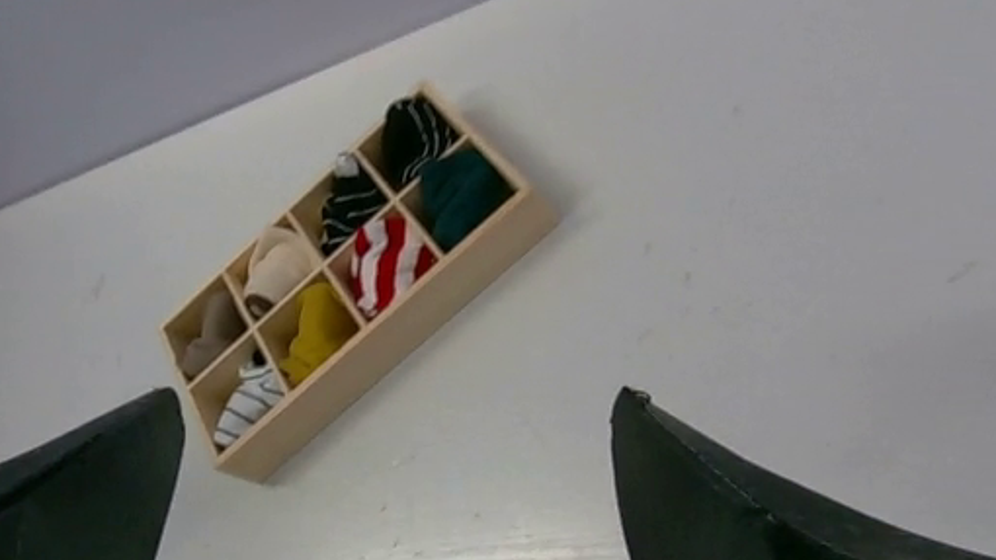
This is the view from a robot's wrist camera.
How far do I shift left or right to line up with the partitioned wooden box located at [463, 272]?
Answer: right: 0.034 m
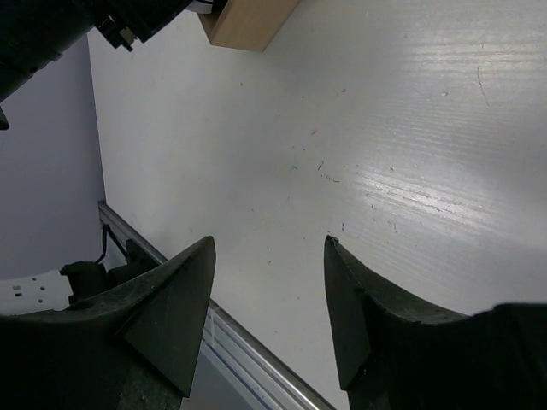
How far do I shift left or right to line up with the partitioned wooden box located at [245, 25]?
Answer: left: 0.023 m
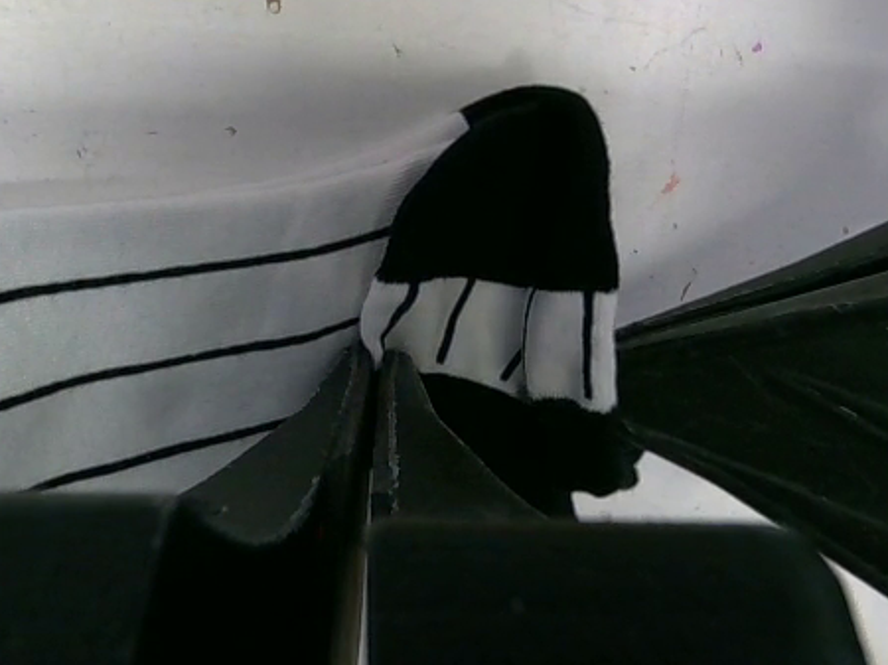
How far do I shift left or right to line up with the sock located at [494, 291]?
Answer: right: 0.023 m
